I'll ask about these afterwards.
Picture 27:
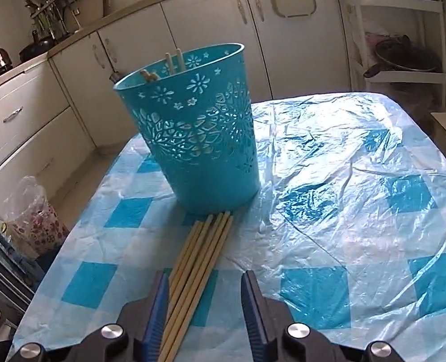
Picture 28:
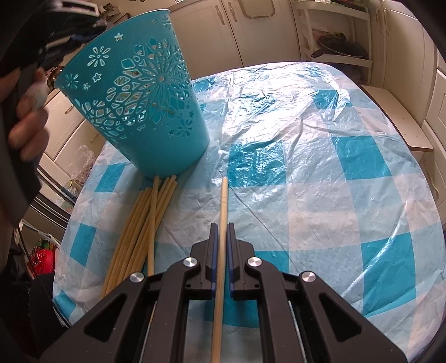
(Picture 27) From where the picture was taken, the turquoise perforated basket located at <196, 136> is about 9.2in away.
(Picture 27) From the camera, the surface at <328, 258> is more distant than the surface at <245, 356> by 2.1in.
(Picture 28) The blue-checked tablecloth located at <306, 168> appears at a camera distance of 5.6in.
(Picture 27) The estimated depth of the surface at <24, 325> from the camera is 8.3in.
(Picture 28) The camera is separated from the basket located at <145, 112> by 4.6in.
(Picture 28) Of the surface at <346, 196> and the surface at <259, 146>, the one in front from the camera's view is the surface at <346, 196>.
